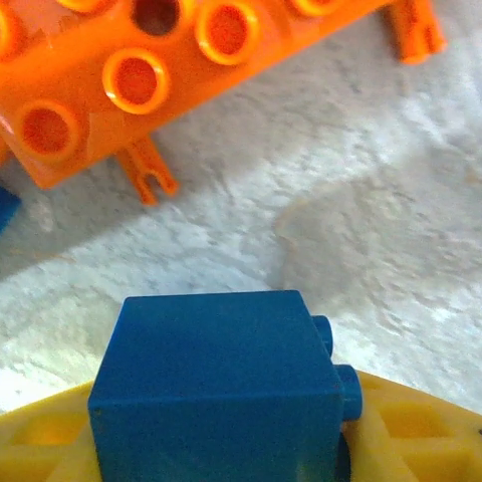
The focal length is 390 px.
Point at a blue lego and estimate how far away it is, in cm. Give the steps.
Location: (219, 387)
Opposite edges: (93, 386), (358, 386)
Span in the image = 358 - 93 = 265 px
Physical span ≈ 4.5 cm
Depth = focal length · physical span / span in the image = 390 · 4.5 / 265 = 6.6 cm
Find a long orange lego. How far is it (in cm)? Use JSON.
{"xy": [67, 82], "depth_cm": 6.0}
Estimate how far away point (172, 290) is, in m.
0.10
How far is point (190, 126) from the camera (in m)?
0.09
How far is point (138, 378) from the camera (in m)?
0.06
